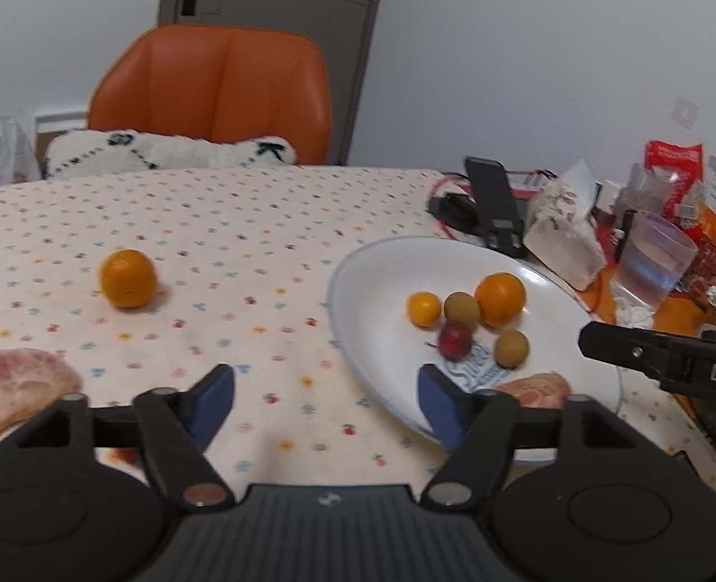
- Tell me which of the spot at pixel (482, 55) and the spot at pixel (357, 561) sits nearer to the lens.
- the spot at pixel (357, 561)
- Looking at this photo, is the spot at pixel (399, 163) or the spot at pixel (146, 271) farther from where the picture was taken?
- the spot at pixel (399, 163)
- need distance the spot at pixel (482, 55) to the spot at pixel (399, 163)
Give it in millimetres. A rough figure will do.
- approximately 554 mm
